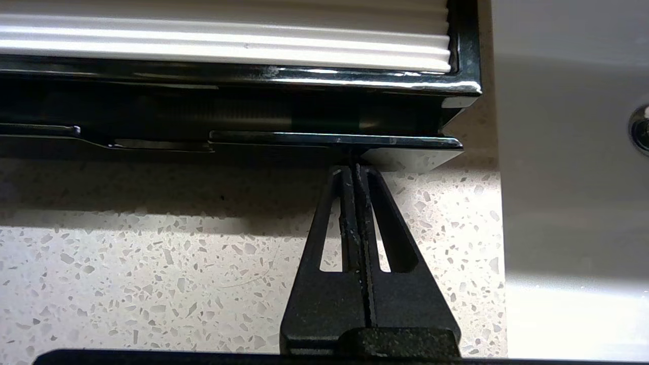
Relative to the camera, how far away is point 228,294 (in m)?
0.154

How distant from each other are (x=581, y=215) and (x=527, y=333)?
0.116 meters

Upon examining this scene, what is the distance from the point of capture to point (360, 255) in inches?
3.51

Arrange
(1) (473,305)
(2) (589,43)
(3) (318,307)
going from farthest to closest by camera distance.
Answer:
(2) (589,43) → (1) (473,305) → (3) (318,307)

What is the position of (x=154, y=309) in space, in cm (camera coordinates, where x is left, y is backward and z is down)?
(7.8, -15.3, 5.7)

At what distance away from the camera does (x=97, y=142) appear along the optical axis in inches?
4.78

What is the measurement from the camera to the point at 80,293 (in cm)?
15.4

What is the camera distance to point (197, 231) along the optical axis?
158mm

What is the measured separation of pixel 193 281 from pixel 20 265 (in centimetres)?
8.2

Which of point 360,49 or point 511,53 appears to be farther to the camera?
point 511,53

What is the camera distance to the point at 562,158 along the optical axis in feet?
0.974

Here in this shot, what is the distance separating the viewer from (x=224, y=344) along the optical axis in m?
0.151

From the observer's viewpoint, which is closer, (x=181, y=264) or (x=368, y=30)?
(x=368, y=30)

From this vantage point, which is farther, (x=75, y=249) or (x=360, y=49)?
(x=75, y=249)

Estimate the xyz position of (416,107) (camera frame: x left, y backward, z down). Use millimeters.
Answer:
(-30, -105, -25)

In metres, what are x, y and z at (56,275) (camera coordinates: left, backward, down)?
(0.126, -0.155, 0.042)

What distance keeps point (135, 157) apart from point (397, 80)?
11.9 centimetres

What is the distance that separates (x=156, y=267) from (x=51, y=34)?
10.2cm

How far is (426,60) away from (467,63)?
1.2cm

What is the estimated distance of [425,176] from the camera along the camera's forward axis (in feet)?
0.537

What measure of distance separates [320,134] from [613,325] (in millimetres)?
333

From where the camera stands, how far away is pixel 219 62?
0.098m

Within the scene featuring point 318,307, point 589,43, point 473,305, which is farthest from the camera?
point 589,43
